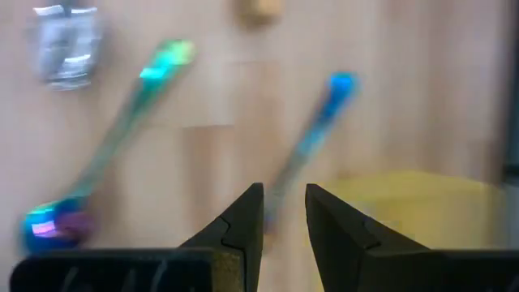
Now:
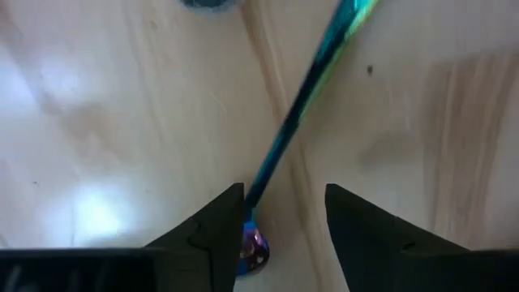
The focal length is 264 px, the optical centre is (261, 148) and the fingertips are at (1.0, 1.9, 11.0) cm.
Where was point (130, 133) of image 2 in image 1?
out of view
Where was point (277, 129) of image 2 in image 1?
[98, 143]
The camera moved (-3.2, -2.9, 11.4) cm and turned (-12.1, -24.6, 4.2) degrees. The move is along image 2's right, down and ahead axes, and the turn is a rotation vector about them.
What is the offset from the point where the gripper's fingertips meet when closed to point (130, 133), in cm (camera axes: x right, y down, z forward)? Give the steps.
In image 1: out of view, so can't triangulate
Depth: about 13.0 cm
Right of the camera = (x - centre x) * depth / focal length = (130 - 261) * 13.0 / 264 = -6.5 cm
Down from the camera = (y - centre y) * depth / focal length = (133 - 148) * 13.0 / 264 = -0.7 cm
Offset = (right, down, depth) - fingertips = (-6.5, -0.7, 13.0) - (1.0, 1.9, 11.0) = (-7.5, -2.6, 2.0) cm
Between the fingers? no
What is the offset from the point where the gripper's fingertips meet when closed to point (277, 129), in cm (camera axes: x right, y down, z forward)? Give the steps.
In image 1: (98, 143)
Lens distortion: too large to triangulate
Depth: about 11.5 cm
Right of the camera = (x - centre x) * depth / focal length = (277 - 261) * 11.5 / 264 = 0.7 cm
Down from the camera = (y - centre y) * depth / focal length = (129 - 148) * 11.5 / 264 = -0.8 cm
Offset = (right, down, depth) - fingertips = (0.7, -0.8, 11.5) - (1.0, 1.9, 11.0) = (-0.3, -2.7, 0.5) cm
Between the fingers? no
